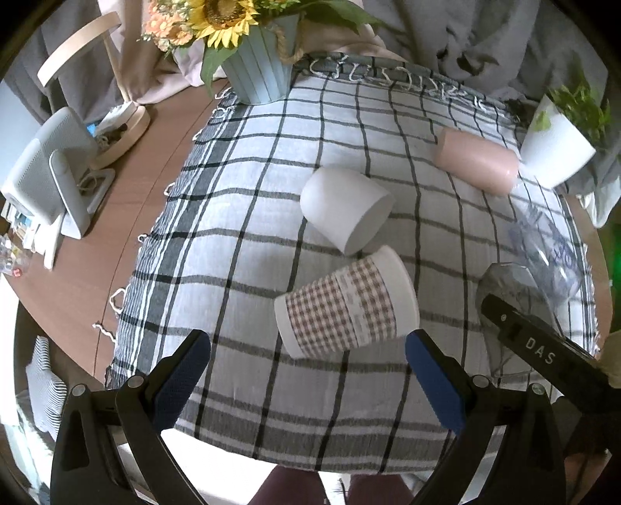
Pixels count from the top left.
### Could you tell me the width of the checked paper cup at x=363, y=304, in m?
0.056 metres.

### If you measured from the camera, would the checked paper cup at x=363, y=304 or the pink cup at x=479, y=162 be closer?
The checked paper cup.

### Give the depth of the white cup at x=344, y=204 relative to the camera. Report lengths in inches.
7.0 inches.

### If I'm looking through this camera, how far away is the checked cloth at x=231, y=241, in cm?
23.7 centimetres.

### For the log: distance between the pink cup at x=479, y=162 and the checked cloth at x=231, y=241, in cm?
30.6 centimetres.

